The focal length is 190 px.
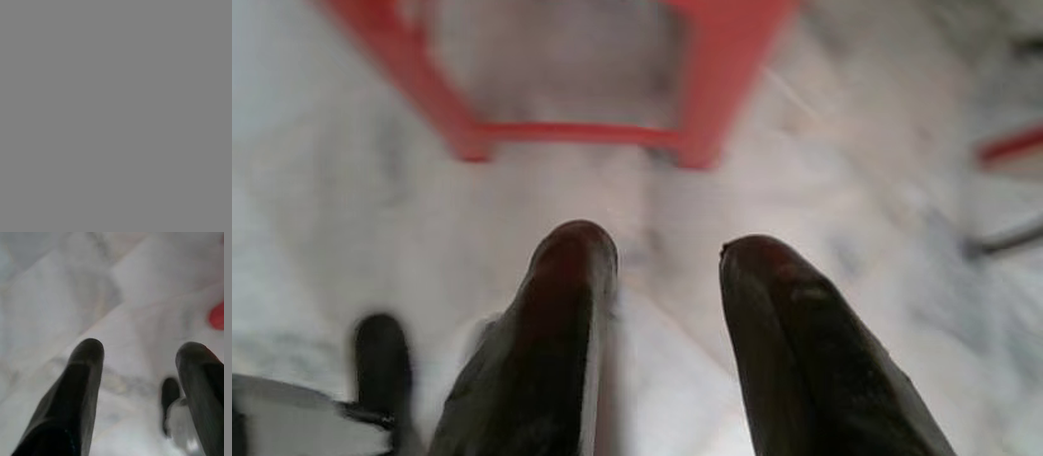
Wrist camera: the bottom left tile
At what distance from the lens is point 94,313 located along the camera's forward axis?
2.257 feet

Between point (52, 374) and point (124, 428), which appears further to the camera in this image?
point (52, 374)

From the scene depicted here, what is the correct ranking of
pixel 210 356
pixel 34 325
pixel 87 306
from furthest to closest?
pixel 34 325
pixel 87 306
pixel 210 356

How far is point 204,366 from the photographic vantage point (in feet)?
0.238

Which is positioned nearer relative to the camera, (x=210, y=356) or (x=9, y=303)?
(x=210, y=356)

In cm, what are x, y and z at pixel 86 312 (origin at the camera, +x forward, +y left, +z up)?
(70.4, 9.5, 11.4)

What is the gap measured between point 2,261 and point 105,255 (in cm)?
49.1

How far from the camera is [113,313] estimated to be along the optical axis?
2.184 feet

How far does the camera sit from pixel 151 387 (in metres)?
0.627

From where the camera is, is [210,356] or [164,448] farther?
[164,448]

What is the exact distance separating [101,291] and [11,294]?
17.31 inches

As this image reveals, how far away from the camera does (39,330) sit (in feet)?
2.596

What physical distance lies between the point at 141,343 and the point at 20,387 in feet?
1.648

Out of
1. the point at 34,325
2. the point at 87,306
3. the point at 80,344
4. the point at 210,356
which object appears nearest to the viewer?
the point at 210,356

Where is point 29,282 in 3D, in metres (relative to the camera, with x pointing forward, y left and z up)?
(0.851, 0.362, 0.269)

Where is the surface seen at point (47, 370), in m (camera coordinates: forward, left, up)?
(0.727, 0.240, -0.099)

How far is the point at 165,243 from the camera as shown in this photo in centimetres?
75.1

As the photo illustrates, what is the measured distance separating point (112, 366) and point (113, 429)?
218 mm

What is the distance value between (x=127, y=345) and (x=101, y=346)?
54.5 centimetres

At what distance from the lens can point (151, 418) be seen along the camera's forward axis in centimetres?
62.1

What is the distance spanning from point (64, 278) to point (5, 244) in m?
0.341

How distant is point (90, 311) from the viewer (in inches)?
27.43

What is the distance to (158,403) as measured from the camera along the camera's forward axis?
0.619 metres
